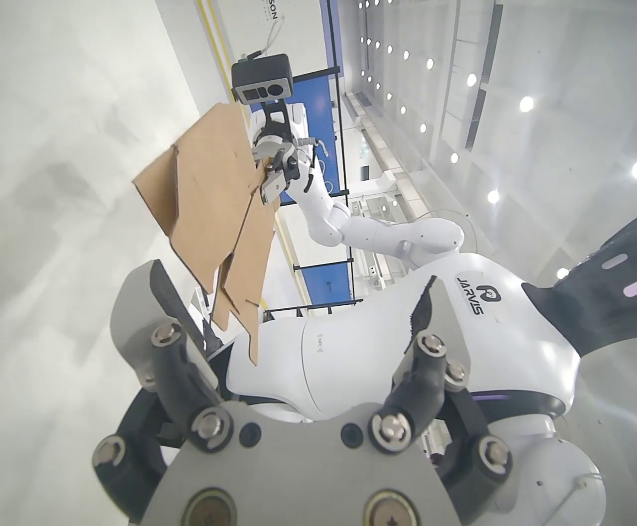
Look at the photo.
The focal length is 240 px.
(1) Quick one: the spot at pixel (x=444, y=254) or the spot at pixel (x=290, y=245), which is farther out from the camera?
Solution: the spot at pixel (x=290, y=245)
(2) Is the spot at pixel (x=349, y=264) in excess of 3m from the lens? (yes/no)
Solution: yes
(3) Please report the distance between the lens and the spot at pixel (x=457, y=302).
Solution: 0.37m
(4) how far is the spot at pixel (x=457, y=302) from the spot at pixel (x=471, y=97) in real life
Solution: 5.52m
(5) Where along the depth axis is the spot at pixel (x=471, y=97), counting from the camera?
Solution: 4.02m
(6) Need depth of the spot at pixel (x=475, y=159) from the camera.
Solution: 4.31m
